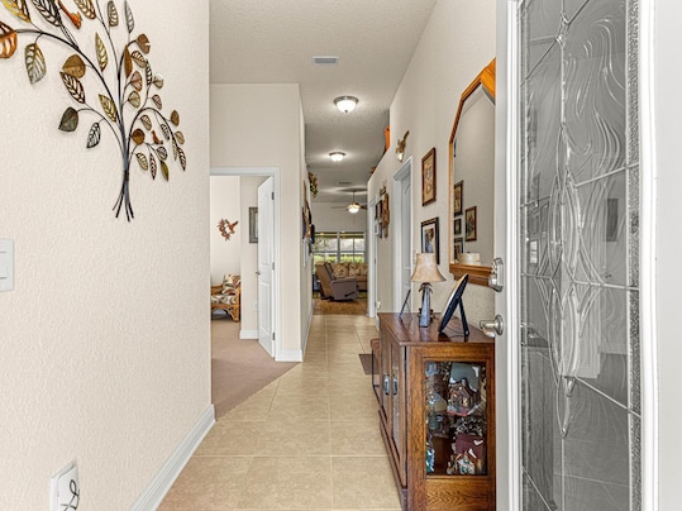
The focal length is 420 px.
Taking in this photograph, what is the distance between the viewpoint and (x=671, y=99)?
1.89ft

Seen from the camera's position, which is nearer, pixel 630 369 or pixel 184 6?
pixel 630 369

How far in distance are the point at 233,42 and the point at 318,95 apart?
139 centimetres

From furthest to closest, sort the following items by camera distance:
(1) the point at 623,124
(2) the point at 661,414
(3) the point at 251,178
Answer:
(3) the point at 251,178 > (1) the point at 623,124 > (2) the point at 661,414

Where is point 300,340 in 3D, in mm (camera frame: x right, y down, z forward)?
(-412, 857, 4253)

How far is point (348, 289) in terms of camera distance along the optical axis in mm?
9834

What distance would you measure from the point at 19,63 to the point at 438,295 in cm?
241

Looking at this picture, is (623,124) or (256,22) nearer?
(623,124)

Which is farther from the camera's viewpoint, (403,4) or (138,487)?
(403,4)

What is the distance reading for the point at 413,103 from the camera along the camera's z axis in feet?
11.9

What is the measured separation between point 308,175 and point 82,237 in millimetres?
6216

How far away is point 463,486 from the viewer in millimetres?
1729

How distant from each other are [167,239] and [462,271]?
4.83 feet

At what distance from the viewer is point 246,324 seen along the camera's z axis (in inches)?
211

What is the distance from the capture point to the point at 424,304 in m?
2.06

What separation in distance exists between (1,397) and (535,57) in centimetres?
151

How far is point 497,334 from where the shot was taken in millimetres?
1235

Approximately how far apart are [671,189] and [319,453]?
2.08 m

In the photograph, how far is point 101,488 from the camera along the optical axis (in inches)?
52.5

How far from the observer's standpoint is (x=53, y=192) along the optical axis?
3.64ft

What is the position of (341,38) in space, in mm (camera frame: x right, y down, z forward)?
(-5, -1694, 3307)

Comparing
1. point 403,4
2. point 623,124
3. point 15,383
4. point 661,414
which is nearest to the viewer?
point 661,414

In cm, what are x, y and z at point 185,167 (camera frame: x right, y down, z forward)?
(-81, -46, 216)
